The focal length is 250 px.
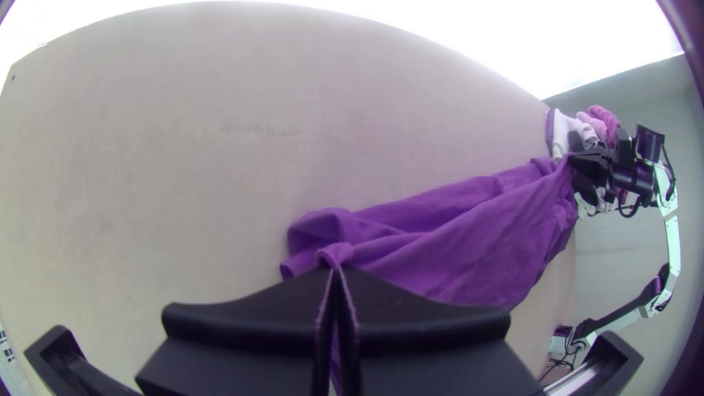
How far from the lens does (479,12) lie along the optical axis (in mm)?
374

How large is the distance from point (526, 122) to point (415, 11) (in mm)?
329

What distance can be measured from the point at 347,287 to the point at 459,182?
0.211m

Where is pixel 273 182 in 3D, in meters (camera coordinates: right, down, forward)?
(-0.041, -0.014, 0.168)

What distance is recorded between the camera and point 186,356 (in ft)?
0.112

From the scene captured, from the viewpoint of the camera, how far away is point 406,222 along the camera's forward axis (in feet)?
0.643

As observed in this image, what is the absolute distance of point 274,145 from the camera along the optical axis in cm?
17.1

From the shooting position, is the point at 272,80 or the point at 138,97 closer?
the point at 138,97

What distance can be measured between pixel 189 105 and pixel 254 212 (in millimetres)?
90

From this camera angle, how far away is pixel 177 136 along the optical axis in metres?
0.142

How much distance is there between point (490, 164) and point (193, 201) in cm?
33.9

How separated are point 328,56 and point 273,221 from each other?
151 mm

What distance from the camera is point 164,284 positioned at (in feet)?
0.423

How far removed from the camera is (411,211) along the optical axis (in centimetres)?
20.0

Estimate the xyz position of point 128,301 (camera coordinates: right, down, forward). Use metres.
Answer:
(-0.134, 0.065, 0.115)

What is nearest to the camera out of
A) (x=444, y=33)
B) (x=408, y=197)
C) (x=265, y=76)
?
(x=265, y=76)

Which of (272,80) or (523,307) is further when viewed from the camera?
(523,307)

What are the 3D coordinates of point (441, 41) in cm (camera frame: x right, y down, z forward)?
(15.6, -23.6, 29.0)

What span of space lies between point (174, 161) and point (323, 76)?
136mm

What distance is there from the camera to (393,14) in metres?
0.254

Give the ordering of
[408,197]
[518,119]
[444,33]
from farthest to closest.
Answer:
[518,119], [444,33], [408,197]

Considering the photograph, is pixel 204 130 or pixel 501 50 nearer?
pixel 204 130

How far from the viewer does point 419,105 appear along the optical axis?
24.1 centimetres
